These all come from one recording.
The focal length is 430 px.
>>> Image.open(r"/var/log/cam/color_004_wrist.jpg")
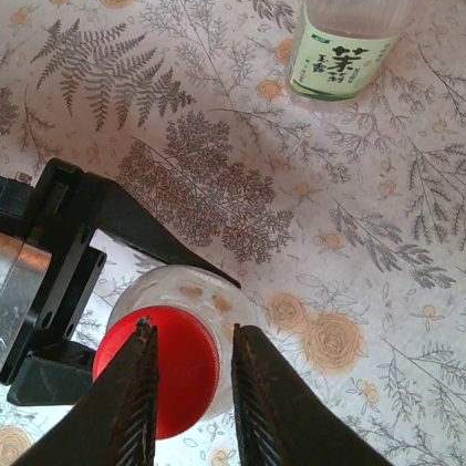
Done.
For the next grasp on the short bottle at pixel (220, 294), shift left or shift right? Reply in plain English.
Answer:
It's right for the short bottle at pixel (220, 294).
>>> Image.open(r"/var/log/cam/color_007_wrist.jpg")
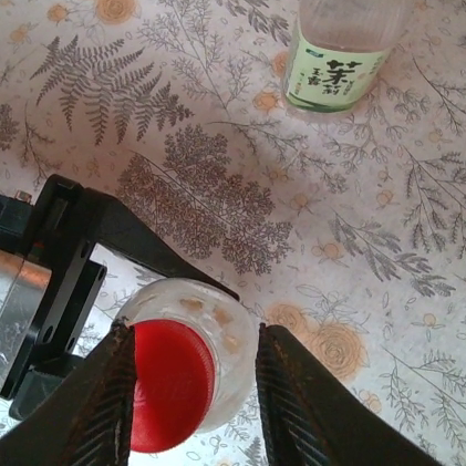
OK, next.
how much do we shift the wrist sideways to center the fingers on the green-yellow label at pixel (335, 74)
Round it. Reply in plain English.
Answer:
9 centimetres right, roughly.
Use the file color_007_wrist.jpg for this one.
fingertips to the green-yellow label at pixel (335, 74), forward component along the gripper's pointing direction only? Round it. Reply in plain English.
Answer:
About 22 centimetres.
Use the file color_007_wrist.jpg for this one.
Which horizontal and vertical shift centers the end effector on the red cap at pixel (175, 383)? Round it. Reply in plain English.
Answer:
Roughly 1 centimetre left and 2 centimetres down.
